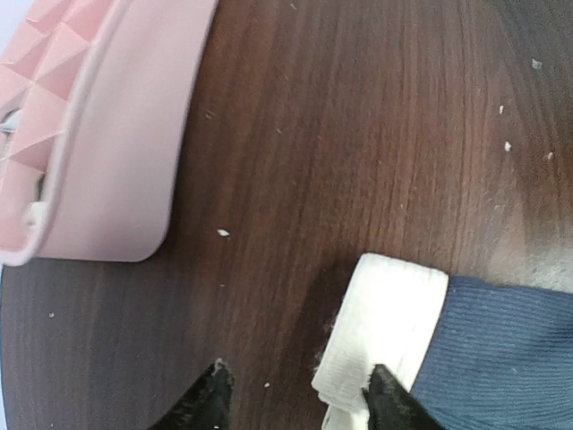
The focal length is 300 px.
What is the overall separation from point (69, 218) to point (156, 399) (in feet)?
0.39

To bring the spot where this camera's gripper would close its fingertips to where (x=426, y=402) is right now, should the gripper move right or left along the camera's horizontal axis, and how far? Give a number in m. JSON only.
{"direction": "right", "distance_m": 0.047}

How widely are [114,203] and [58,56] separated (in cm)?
15.9

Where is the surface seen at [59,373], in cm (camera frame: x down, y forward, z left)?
(12.1, 17.3, 19.1)

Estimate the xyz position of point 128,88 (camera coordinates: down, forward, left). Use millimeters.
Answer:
(-64, 118, 78)

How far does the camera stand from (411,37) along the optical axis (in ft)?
0.47

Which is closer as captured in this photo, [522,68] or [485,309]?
[485,309]

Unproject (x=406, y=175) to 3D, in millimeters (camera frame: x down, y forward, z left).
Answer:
(-23, 132, -52)

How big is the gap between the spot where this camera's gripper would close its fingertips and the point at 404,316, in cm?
4.3

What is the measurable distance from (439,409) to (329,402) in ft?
0.14

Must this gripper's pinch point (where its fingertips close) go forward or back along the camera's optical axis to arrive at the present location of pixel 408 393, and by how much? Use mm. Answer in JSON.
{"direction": "back", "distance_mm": 23}

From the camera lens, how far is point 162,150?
14.9 centimetres

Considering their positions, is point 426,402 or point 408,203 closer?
point 426,402

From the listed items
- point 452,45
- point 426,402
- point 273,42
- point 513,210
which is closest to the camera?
point 426,402

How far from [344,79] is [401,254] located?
0.10m

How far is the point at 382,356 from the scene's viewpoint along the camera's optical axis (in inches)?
3.80

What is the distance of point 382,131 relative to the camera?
139 mm

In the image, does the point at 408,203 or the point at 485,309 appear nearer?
the point at 485,309

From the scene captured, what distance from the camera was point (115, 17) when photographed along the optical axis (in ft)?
0.32

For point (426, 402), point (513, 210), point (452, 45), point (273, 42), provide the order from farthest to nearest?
1. point (273, 42)
2. point (452, 45)
3. point (513, 210)
4. point (426, 402)

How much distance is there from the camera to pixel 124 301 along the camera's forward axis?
0.16 meters

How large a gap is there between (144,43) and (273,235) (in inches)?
4.83

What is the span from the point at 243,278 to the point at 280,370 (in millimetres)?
48

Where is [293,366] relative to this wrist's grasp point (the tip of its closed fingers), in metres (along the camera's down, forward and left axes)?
(0.013, 0.037, 0.002)

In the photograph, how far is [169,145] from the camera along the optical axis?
15.5 cm

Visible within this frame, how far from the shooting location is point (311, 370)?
5.03 inches

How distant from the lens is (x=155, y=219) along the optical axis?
0.15 meters
